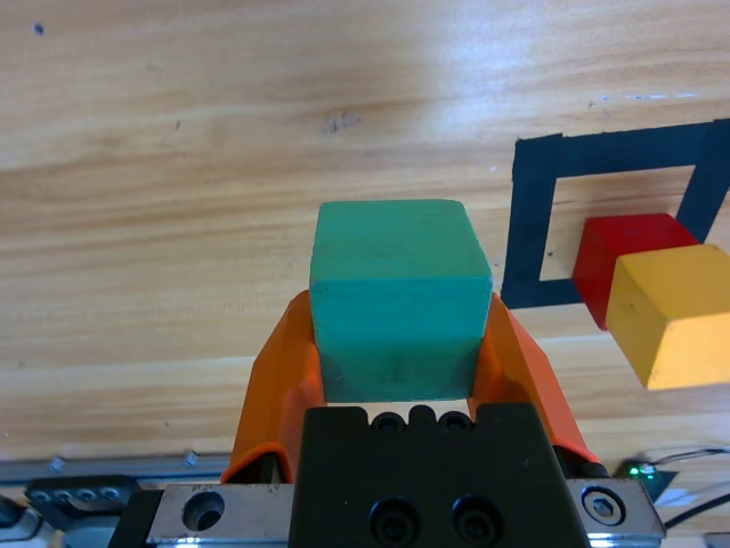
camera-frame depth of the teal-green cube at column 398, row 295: 10cm
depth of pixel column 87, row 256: 24cm
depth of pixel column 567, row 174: 21cm
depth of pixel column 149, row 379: 31cm
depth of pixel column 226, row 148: 20cm
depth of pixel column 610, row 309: 20cm
